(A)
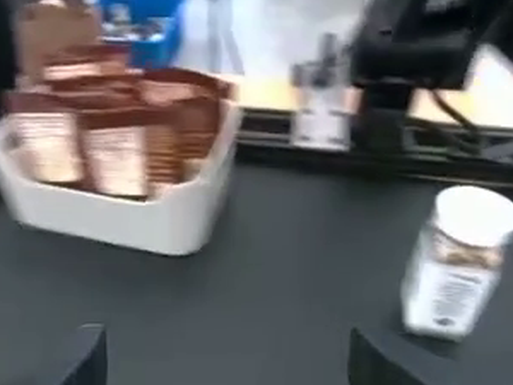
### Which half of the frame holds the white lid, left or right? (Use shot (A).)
right

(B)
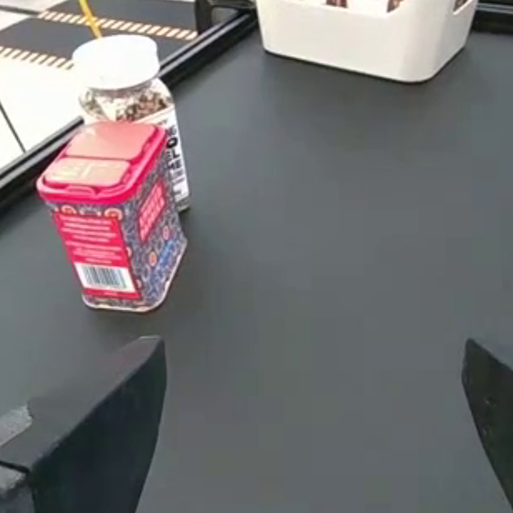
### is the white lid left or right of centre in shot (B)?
left

